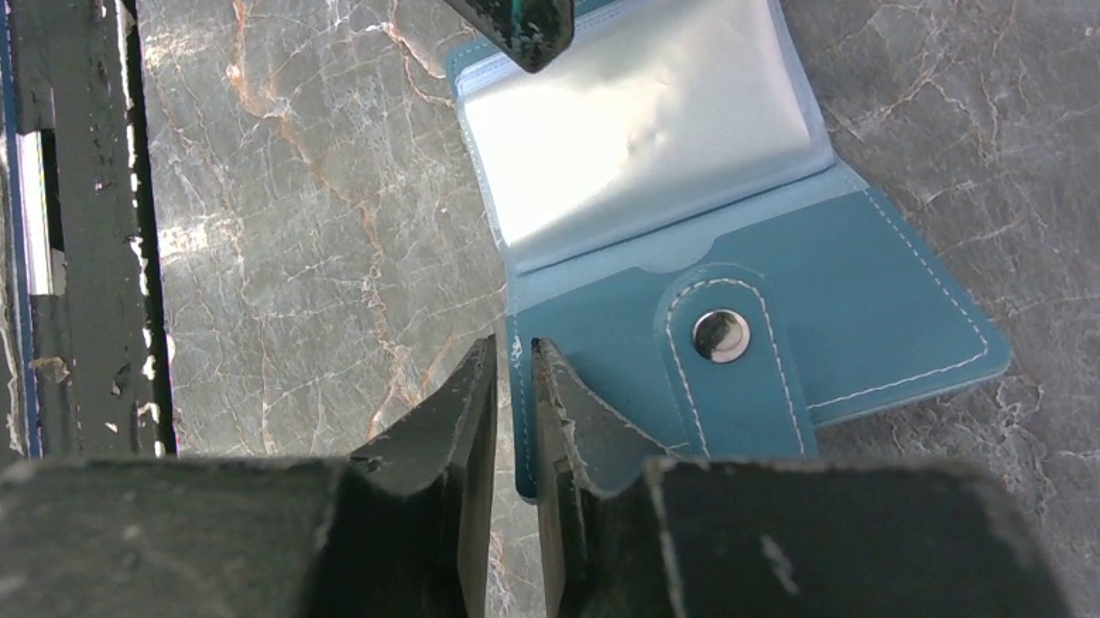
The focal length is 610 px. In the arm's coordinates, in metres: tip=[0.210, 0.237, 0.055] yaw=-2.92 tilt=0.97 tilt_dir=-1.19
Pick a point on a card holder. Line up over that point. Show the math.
Card holder: pixel (682, 209)
Where the gripper would land: (525, 347)
Offset right in the picture ≈ 0.043 m
Offset up in the picture ≈ 0.039 m
Picture right, in the arm's axes = (cos(yaw), sin(yaw)) = (cos(-2.92), sin(-2.92)) = (-0.976, -0.220)
Picture up, in the arm's axes = (-sin(yaw), cos(yaw)) = (0.220, -0.976)
Move = offset right × picture right + offset up × picture up = 0.043 × (-0.976, -0.220) + 0.039 × (0.220, -0.976) = (-0.033, -0.048) m
Target = tip + move = (0.210, 0.237) + (-0.033, -0.048) = (0.177, 0.189) m
Length of the move = √((-0.033)² + (-0.048)²) = 0.058 m
Lined up to begin with (within 0.02 m)? 0.058 ≥ 0.02, so no
